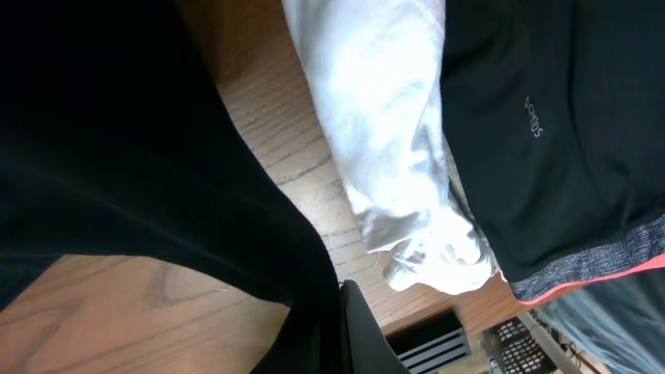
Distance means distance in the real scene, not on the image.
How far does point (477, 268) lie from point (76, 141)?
27.7cm

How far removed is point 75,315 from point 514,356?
1816 millimetres

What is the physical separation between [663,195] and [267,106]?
290 mm

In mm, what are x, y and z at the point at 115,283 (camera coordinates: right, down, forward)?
(-159, 73, 249)

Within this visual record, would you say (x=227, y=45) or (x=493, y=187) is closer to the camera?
(x=227, y=45)

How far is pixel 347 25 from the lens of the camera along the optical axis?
139mm

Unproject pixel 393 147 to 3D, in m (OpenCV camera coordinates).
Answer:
(0.033, -0.020, 0.175)

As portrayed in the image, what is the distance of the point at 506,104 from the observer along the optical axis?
0.659 ft

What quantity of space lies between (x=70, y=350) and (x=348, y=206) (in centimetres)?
25.6

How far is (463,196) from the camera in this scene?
24.9 centimetres

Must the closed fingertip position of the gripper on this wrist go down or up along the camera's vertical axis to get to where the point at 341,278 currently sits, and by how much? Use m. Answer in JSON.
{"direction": "down", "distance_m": 0.046}

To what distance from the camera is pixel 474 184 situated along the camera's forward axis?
239mm

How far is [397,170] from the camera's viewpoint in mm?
184

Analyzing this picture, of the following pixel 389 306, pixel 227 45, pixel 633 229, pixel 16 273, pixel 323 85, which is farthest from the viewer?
pixel 389 306

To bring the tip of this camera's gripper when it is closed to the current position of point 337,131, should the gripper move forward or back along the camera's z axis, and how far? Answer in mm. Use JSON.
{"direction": "forward", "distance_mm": 86}

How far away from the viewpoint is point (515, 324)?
1.480 metres

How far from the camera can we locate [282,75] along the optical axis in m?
0.201

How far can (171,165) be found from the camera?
19.5 cm

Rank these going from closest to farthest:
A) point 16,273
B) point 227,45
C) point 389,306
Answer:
point 227,45, point 16,273, point 389,306

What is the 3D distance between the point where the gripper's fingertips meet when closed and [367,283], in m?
0.217

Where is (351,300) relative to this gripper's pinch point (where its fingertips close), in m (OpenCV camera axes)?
(0.006, -0.007, -0.013)

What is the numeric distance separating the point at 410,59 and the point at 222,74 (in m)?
0.108

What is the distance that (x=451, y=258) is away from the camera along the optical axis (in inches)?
9.80

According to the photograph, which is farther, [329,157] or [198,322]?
[198,322]

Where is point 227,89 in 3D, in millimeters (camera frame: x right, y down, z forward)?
(-60, -56, 199)

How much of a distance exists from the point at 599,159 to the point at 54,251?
0.373 metres

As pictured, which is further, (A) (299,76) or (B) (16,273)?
(B) (16,273)
